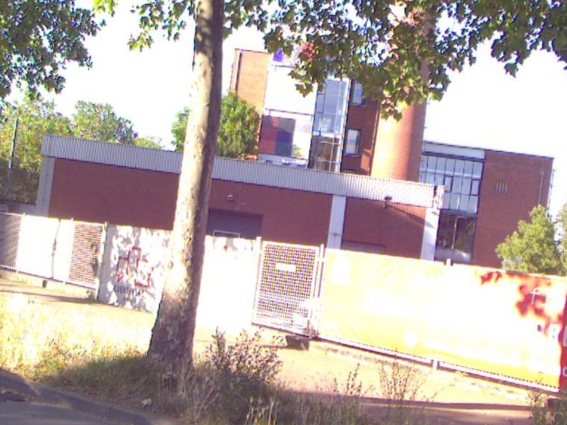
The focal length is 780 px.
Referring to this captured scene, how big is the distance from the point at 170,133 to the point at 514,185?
91.6ft

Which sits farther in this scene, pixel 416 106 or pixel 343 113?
pixel 343 113

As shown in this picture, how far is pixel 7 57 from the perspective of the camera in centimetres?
1830

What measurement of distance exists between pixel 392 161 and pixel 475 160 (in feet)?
37.7

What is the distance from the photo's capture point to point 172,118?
5553 centimetres

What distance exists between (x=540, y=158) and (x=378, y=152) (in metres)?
15.8

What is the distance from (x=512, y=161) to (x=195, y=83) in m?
58.9

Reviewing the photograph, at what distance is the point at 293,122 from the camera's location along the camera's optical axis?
54956 millimetres

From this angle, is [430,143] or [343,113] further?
[430,143]

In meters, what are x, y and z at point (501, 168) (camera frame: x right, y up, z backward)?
(17.23, 3.32, -63.79)

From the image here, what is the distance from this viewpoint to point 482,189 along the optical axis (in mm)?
63691

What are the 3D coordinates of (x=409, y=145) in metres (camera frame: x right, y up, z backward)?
(8.70, 4.39, -55.47)

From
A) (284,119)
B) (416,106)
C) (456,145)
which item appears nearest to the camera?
(416,106)

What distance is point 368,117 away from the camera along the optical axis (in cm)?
6395

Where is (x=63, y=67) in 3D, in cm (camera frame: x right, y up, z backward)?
(-511, 322, -1815)

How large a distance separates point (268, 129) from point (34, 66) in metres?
35.4

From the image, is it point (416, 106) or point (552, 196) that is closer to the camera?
point (416, 106)

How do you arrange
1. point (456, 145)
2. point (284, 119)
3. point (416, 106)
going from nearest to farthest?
point (416, 106), point (284, 119), point (456, 145)

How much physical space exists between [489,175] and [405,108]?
5556 cm

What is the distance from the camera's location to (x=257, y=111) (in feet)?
209

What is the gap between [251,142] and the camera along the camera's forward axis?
53.0m

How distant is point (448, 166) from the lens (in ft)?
227

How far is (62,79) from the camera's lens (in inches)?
719
